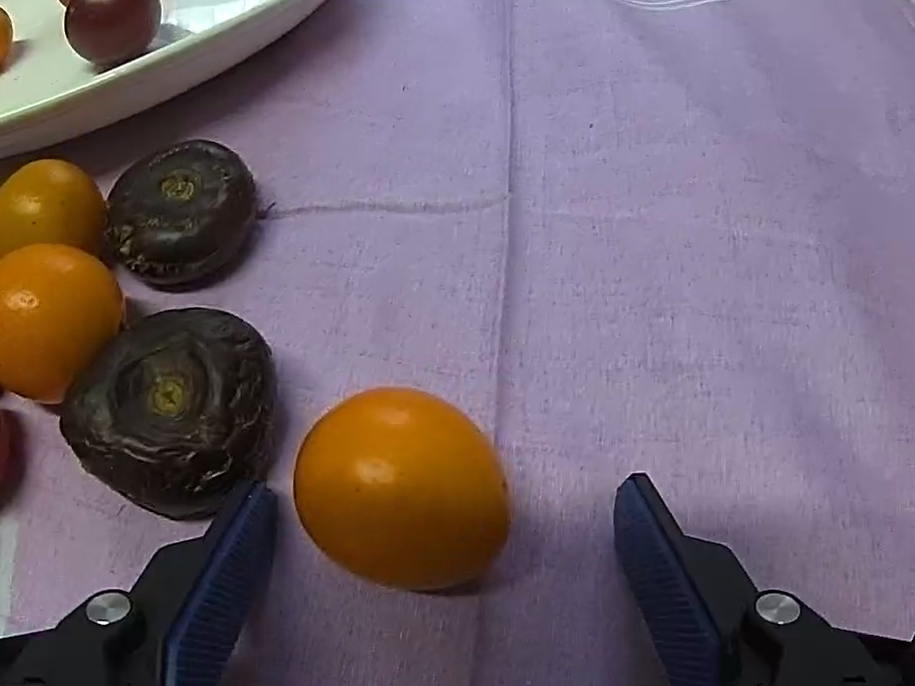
Quick one: tapping the smooth orange fruit at pixel (x=402, y=489) to move it nearer the dark wrinkled fruit at pixel (x=171, y=422). right or left side, as seen in the image?
right
If the robot grabbed the dark wrinkled fruit at pixel (x=171, y=422) when it meant to grab the smooth orange fruit at pixel (x=402, y=489), did it err to the left or right?
left
